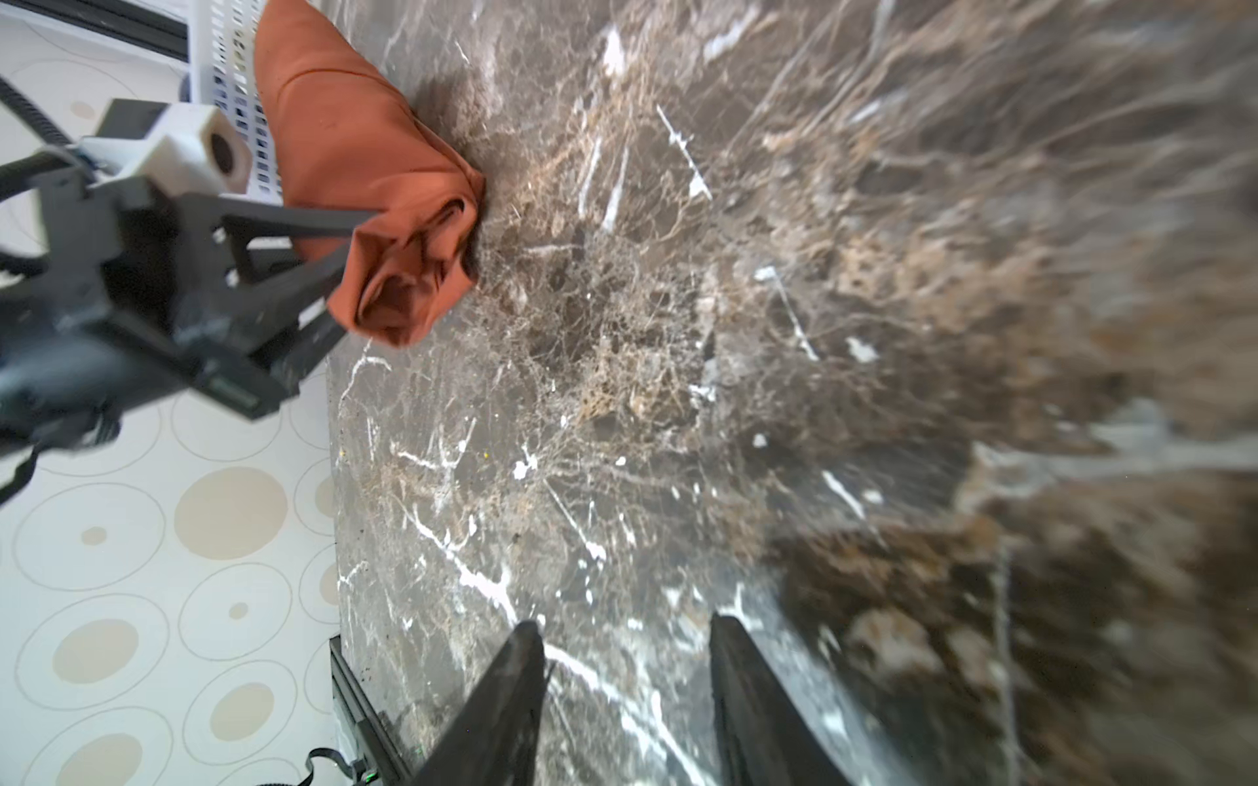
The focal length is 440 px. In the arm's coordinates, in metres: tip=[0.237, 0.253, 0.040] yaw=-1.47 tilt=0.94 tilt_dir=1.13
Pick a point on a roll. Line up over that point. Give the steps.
Roll: pixel (381, 185)
Where the gripper would land: (717, 597)
Gap right in the picture ≈ -0.166 m
Gap up in the picture ≈ 0.136 m
Picture right, in the arm's axes = (cos(yaw), sin(yaw)) = (cos(-1.47), sin(-1.47)) = (0.101, -0.995)
Picture up, in the arm's axes = (-sin(yaw), cos(yaw)) = (0.995, 0.101)
Move = gap right × picture right + gap up × picture up = -0.166 × (0.101, -0.995) + 0.136 × (0.995, 0.101) = (0.119, 0.179) m
New position = tip + move = (0.237, 0.253) + (0.119, 0.179) = (0.356, 0.432) m
Length of the move = √(0.119² + 0.179²) = 0.215 m
Lined up already (within 0.02 m)? 0.215 ≥ 0.02, so no
